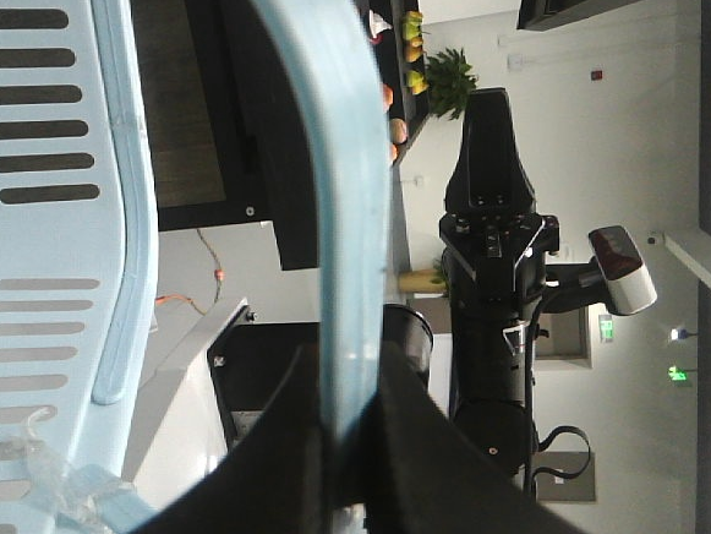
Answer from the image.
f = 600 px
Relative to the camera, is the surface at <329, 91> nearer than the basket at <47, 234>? Yes
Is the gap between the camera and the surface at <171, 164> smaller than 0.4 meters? No
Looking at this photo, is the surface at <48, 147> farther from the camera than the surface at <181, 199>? No
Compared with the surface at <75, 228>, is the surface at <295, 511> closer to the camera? Yes
